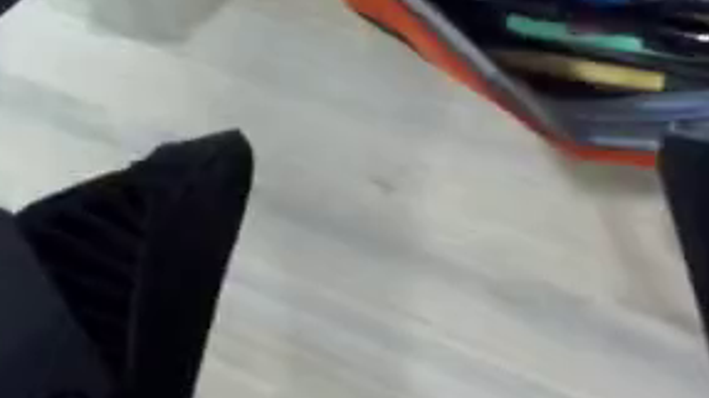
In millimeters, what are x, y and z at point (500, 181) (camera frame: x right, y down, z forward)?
(75, -9, 461)

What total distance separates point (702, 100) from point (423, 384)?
22.1cm

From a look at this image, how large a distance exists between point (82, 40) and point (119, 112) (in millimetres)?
48

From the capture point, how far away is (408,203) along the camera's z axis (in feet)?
1.585

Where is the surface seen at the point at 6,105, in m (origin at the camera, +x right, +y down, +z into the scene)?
(-0.211, -0.059, 0.573)

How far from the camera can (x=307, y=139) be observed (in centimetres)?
49.9

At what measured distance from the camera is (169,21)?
0.518 meters

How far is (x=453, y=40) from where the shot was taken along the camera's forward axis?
0.357 meters

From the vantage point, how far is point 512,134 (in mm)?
454

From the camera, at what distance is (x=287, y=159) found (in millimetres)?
506

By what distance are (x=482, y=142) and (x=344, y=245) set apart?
0.323 ft

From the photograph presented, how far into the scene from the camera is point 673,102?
37.8cm

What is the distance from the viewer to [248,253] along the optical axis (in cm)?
52.7

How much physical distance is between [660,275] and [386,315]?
0.148m

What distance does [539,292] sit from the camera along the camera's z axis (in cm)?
46.5

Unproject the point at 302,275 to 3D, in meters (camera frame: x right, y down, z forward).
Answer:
(-0.028, 0.042, 0.517)

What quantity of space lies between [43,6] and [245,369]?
9.66 inches

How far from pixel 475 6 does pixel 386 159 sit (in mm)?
117
